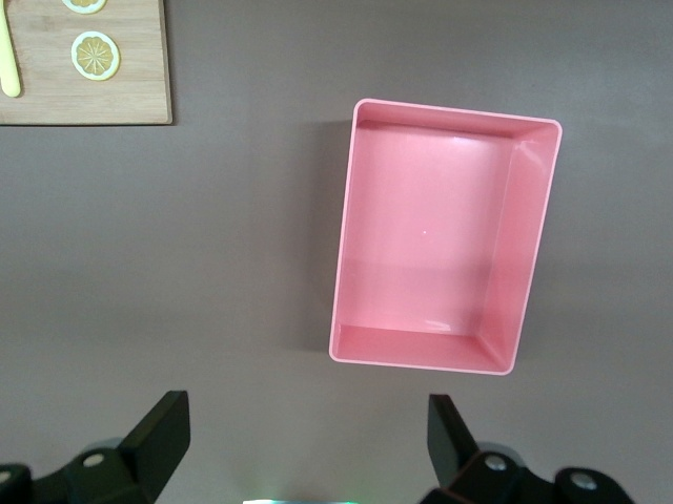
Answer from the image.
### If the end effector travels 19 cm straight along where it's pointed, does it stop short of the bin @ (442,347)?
Yes

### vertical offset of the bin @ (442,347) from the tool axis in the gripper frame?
Down by 12.1 cm

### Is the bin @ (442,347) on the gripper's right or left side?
Right

